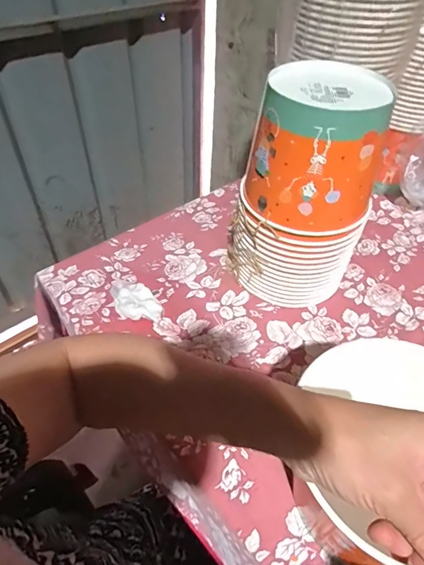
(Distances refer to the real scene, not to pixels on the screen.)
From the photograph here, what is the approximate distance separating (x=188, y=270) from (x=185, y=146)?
1.01m

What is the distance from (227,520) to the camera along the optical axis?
34.8 cm

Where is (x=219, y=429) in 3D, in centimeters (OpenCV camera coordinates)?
(0.5, 10.5, 26.8)

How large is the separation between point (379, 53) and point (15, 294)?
127.4 cm

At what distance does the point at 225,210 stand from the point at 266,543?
0.50 meters

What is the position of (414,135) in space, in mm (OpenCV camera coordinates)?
(334, -242, 619)

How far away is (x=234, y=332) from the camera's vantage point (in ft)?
1.61

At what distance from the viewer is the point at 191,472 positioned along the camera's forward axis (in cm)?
37.8

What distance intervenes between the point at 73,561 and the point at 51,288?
362mm

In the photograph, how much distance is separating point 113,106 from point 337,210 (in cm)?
104.1

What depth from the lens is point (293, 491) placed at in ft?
1.18

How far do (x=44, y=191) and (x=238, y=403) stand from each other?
3.840 ft

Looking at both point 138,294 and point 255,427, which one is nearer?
point 255,427

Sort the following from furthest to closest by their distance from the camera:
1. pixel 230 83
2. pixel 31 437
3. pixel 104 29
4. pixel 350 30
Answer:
pixel 230 83 > pixel 104 29 > pixel 350 30 > pixel 31 437

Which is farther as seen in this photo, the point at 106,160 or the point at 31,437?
the point at 106,160

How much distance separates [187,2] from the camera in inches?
45.16

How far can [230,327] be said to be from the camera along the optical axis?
496mm

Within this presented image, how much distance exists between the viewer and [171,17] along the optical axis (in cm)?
115.5

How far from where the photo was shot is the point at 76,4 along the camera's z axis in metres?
1.12

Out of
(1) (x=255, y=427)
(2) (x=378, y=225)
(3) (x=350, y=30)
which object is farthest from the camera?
(2) (x=378, y=225)

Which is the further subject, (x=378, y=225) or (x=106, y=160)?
(x=106, y=160)

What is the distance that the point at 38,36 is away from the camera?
93.6 cm

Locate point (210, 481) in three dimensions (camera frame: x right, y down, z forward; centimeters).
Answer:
(-0.1, 19.5, 36.7)
